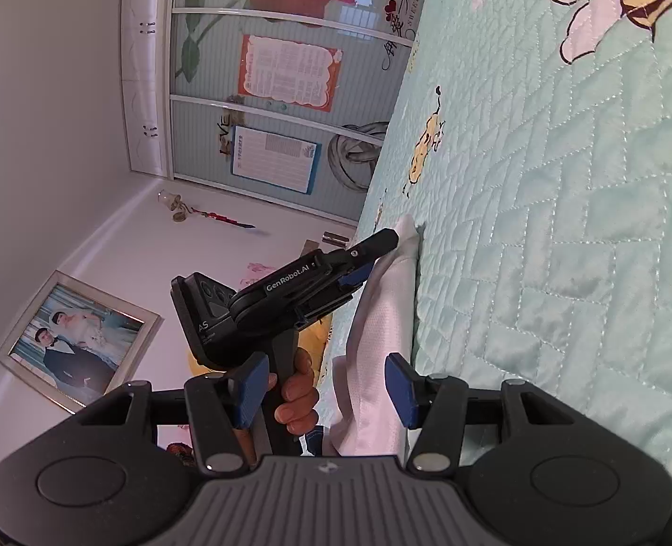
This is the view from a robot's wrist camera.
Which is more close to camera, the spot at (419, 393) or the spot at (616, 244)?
the spot at (616, 244)
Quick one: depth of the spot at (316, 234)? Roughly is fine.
2.5 m
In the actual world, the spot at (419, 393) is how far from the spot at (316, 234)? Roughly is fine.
2.4 m
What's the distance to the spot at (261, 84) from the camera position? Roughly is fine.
1.9 m
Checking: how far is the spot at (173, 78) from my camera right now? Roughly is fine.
2.0 m
